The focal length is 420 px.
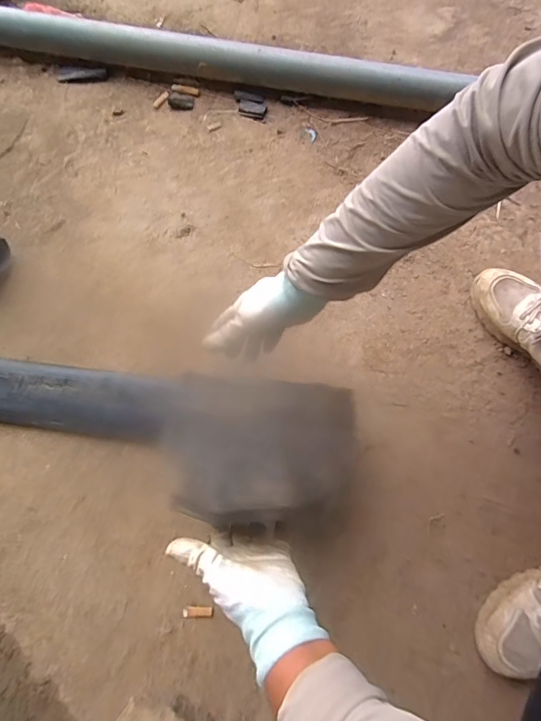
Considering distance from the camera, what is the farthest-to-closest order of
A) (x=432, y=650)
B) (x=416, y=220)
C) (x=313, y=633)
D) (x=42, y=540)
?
(x=42, y=540), (x=432, y=650), (x=313, y=633), (x=416, y=220)

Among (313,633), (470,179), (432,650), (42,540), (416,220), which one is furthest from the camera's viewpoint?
(42,540)

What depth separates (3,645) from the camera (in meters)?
0.640

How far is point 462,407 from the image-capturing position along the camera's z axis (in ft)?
2.032

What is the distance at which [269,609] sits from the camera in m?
0.390

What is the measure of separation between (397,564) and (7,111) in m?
0.988

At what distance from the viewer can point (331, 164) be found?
2.233 ft

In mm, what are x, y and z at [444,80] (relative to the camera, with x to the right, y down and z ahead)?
(290, -469, 615)

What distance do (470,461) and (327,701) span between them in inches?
15.67

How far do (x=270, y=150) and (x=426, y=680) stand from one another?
32.41 inches

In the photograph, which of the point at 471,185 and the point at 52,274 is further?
the point at 52,274

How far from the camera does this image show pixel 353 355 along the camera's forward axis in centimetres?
64.2

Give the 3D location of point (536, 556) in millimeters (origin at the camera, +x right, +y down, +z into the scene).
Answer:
(376, 265, 590)

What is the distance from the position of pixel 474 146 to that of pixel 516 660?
1.988ft

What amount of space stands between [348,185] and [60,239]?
0.490 m

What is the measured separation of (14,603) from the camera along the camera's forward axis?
64.4 cm

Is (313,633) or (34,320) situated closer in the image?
(313,633)

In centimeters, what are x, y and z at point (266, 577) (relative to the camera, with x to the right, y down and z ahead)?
(0.0, 19.2, 41.3)

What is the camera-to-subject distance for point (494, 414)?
616 millimetres

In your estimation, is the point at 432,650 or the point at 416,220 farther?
the point at 432,650

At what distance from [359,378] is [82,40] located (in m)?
0.766

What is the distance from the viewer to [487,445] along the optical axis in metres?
0.609

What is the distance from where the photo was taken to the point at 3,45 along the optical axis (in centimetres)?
73.3
